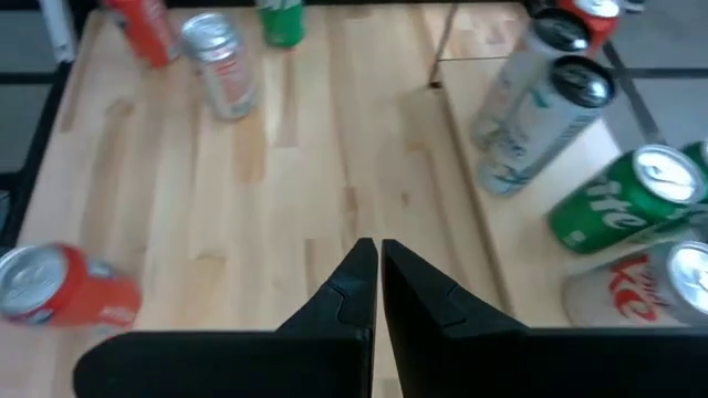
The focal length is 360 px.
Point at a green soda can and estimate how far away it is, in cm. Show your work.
Pixel: (281, 31)
Edges: (262, 23), (303, 23)
Span in the image = 303 - 262 = 41 px
Actual span ≈ 5.9 cm
Depth = focal length · actual span / span in the image = 360 · 5.9 / 41 = 51.8 cm
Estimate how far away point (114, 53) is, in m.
0.530
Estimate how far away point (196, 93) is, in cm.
50.5
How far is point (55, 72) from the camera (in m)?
0.508
